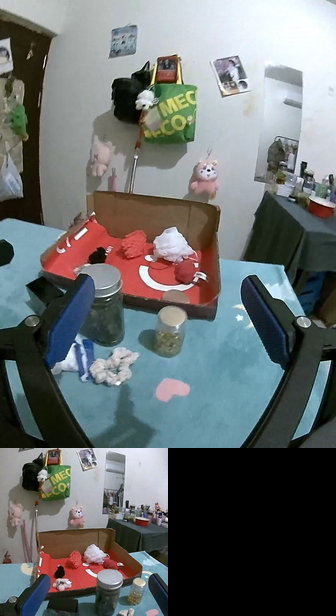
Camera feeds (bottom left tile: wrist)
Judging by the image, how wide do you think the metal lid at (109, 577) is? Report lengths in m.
around 0.054 m
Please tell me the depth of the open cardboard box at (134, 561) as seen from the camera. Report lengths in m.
around 0.427 m
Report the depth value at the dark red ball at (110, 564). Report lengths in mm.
around 472 mm
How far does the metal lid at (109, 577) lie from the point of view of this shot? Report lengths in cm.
around 24.3 cm
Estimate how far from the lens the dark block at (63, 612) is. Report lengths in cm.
around 21.0 cm
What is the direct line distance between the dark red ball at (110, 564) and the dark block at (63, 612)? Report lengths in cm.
around 29.4 cm
